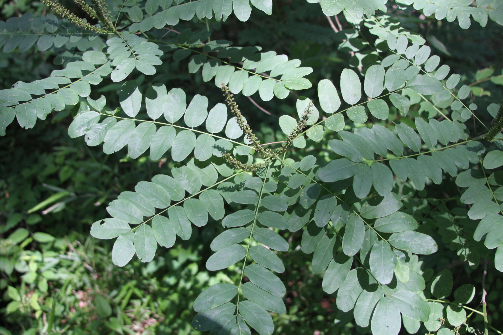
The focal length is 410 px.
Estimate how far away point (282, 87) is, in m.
0.39
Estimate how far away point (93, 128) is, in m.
0.37
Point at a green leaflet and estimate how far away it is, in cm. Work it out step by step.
Position in the image: (413, 242)
Endpoints: (389, 237), (436, 246)
Size in pixels = √((436 − 389)² + (246 − 237)²) = 48 px
Physical size ≈ 3.8 cm
Distance from the camera = focal length × physical size / size in pixels = 410 × 3.8 / 48 = 32.5 cm
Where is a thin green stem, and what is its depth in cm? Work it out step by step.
Position in the image: (177, 127)
Endpoints: (97, 112), (254, 148)
Size in pixels = √((254 − 97)² + (148 − 112)²) = 161 px
Physical size ≈ 14.9 cm
Distance from the camera = focal length × physical size / size in pixels = 410 × 14.9 / 161 = 37.9 cm
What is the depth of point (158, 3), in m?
0.42
